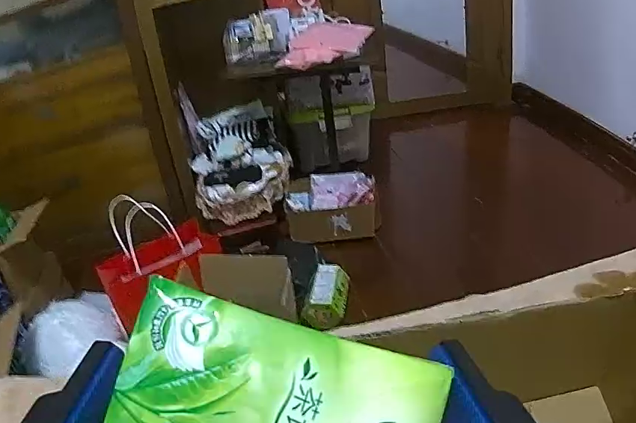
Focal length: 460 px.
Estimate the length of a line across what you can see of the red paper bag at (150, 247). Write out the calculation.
True size ≈ 22.3 cm
Edges: (99, 279), (195, 220)
Apparent size = √((195 - 99)² + (279 - 220)²) = 113 px
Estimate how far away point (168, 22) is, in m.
1.245
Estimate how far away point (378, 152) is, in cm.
173.7
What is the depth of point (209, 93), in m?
1.395
